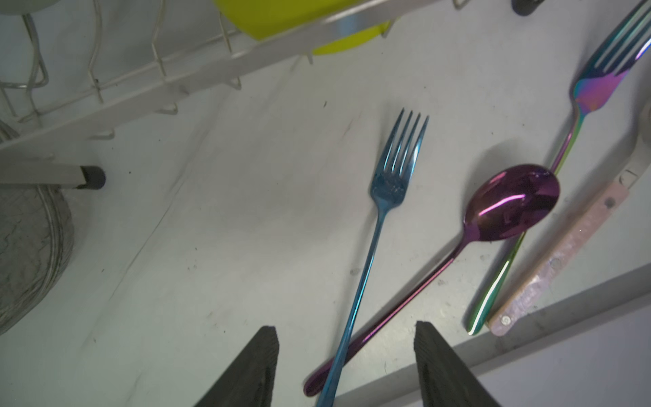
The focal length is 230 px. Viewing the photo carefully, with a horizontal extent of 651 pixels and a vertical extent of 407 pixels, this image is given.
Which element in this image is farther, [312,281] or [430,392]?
[312,281]

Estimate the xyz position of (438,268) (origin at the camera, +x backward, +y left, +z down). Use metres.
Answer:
(-0.151, -0.072, 0.041)

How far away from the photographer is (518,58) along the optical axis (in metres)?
0.137

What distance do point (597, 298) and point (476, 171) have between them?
0.114m

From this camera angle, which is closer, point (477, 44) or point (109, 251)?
point (477, 44)

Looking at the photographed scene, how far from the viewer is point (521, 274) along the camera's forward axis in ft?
0.493

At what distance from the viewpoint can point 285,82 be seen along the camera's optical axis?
0.477 ft

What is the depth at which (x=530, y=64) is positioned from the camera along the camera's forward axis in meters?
0.137

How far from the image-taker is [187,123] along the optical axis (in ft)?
0.496

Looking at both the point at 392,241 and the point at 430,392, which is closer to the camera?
the point at 430,392

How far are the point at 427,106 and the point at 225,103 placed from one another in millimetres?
129

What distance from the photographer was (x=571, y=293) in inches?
5.90

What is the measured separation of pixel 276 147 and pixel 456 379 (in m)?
0.137

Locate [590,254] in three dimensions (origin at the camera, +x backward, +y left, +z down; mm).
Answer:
(-147, -169, 32)

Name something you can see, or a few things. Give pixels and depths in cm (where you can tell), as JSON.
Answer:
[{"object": "white table", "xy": [245, 228], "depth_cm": 15.7}, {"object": "rainbow fork", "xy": [598, 88], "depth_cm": 13.3}, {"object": "purple spoon", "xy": [514, 205], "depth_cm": 13.4}, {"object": "pink-handled spoon", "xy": [563, 253], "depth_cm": 14.1}, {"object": "yellow bowl", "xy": [268, 18]}, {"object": "blue fork", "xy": [395, 182], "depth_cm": 14.7}]

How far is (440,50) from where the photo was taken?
0.455 feet

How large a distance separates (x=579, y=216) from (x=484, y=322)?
3.40 inches

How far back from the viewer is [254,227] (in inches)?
6.15
